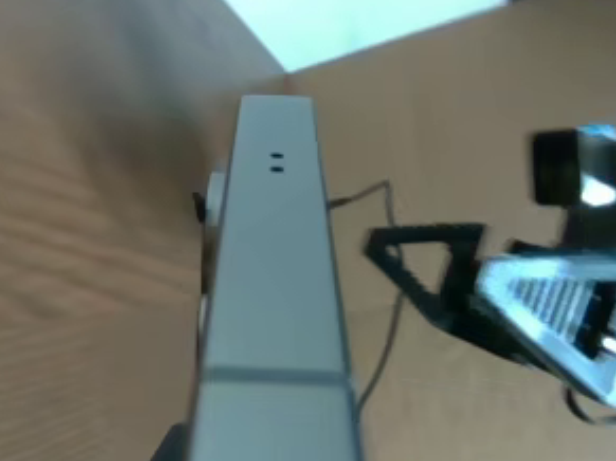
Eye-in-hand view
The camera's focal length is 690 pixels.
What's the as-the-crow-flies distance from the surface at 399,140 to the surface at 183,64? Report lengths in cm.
54.6
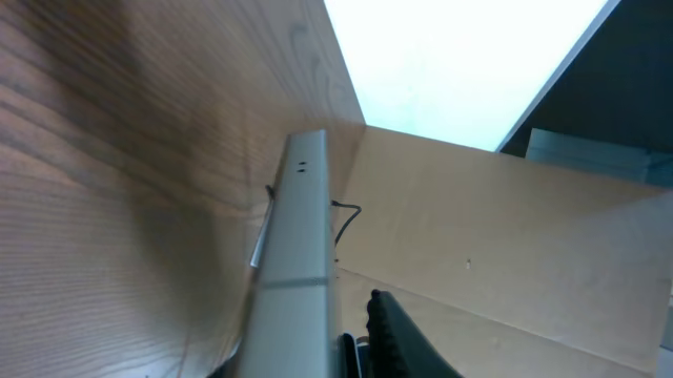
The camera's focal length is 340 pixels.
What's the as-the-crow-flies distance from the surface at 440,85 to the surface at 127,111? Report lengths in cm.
56.1
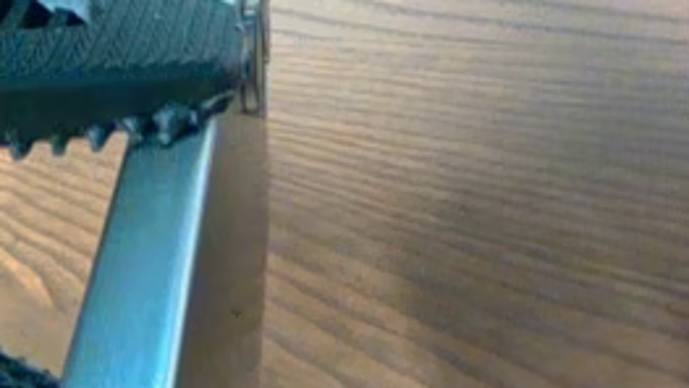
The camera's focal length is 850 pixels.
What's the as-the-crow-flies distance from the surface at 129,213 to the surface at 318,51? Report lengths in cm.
38.0
